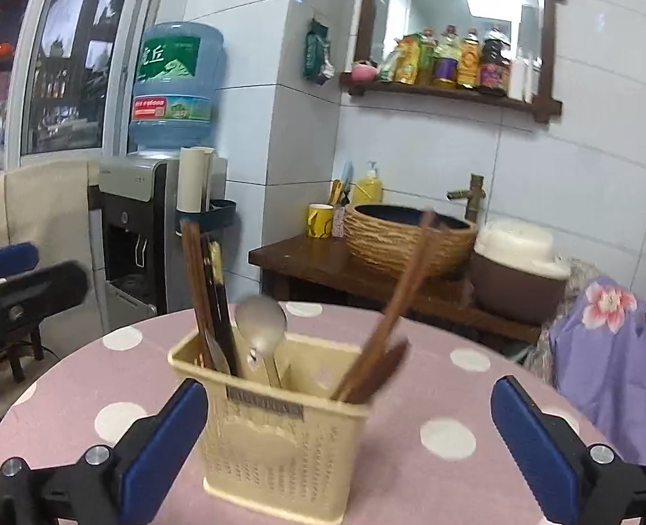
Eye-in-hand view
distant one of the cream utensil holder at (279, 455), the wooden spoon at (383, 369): The cream utensil holder
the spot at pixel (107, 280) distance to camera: 105 cm
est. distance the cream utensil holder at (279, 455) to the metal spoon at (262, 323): 10 cm
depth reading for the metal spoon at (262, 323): 23 cm
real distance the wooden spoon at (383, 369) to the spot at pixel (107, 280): 115 cm
